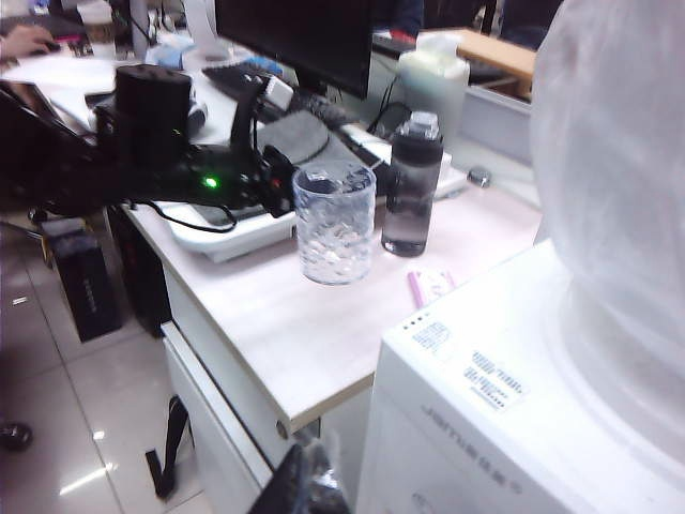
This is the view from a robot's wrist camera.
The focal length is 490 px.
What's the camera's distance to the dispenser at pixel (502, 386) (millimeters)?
approx. 274 millimeters
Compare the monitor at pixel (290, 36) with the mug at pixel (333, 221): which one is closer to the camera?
the mug
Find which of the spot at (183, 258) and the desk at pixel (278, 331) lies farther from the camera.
the spot at (183, 258)
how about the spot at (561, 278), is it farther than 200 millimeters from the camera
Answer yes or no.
yes
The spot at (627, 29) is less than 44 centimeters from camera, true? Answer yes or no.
yes
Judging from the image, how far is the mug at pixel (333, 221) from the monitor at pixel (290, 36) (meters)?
approx. 0.693 meters
